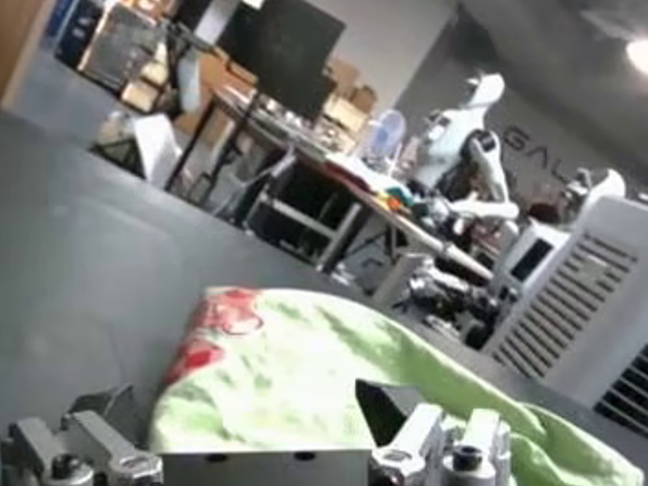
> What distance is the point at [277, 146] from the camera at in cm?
230 cm
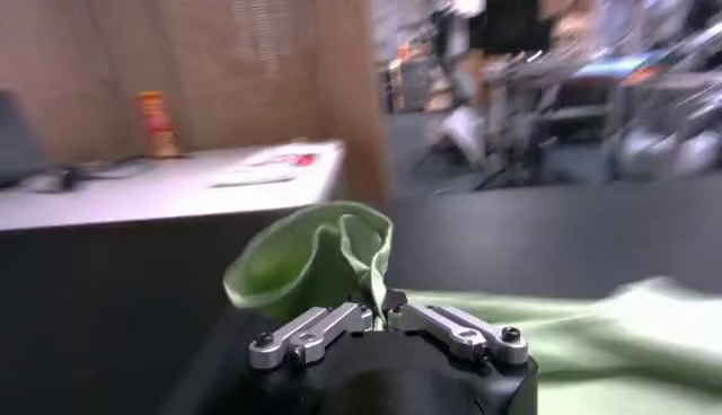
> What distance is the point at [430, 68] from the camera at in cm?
580 cm
